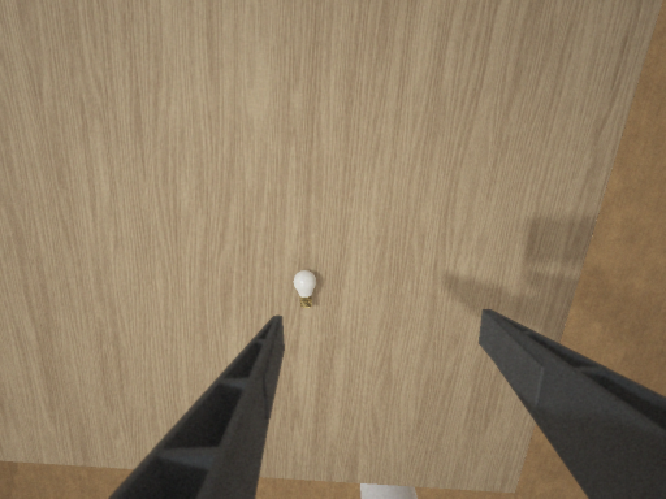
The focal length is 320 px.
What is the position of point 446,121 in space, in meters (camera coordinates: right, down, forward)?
(0.117, -0.131, 0.325)

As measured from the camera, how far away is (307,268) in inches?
14.45

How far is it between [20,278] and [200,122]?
11.31 inches

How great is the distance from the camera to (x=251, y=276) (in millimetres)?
370

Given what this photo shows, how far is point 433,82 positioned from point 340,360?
33.1 centimetres

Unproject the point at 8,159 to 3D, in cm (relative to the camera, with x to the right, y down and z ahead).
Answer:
(-34.4, -9.6, 33.6)

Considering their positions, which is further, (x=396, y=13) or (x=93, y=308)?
(x=93, y=308)

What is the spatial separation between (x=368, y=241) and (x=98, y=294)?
1.069 feet

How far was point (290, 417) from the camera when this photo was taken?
0.423 metres

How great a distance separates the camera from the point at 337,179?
1.117ft

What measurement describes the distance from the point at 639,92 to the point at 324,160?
1.238 m

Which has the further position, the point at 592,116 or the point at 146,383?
the point at 146,383

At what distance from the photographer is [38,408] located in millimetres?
420

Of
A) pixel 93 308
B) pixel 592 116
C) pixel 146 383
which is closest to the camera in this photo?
pixel 592 116

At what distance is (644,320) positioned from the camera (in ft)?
3.942

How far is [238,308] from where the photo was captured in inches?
14.99

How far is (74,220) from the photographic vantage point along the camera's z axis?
0.353 meters
